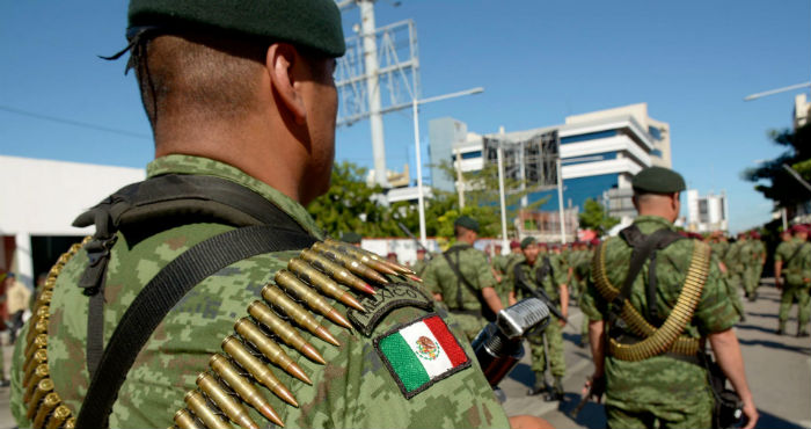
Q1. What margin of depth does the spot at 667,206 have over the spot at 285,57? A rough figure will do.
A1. 1.5 m

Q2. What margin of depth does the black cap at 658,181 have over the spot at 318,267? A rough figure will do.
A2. 1.6 m

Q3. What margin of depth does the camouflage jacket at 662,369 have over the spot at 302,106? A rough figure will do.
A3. 1.3 m

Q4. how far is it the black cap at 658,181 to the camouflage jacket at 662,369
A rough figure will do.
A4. 0.8 m

